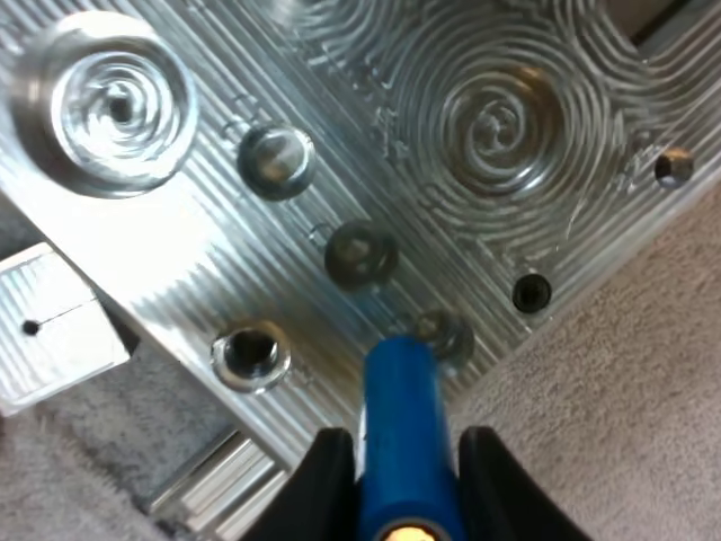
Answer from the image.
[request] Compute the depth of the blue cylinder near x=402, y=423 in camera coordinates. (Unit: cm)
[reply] 11.4 centimeters
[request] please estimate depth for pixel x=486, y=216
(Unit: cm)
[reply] 17.1 centimeters
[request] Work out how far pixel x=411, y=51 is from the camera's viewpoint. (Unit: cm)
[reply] 16.0 centimeters
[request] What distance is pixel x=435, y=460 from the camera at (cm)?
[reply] 10.5 centimeters
